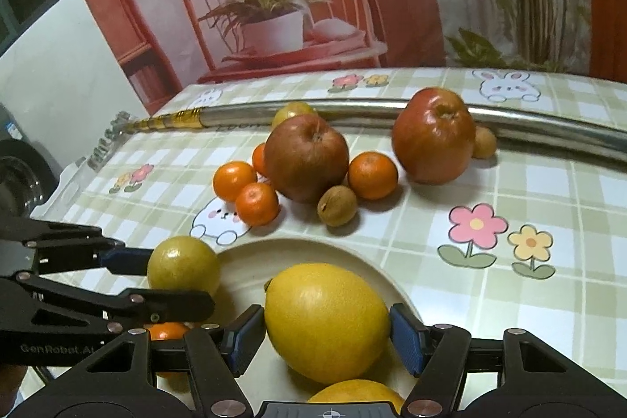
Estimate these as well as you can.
left or right: which way does the large red apple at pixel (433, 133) go to reach the yellow-green fruit at pixel (326, 320)?
Answer:
left
Toward the yellow-green fruit at pixel (326, 320), does the large red apple need to move up or down in the image?
Answer:
down
Is the large red apple closer to the camera or farther from it than the yellow-green fruit at pixel (326, 320)?
Answer:
farther
Based on the photo, is the yellow-green fruit at pixel (326, 320) narrow enough to grip with fingers that open to 100 mm?
Answer:
yes
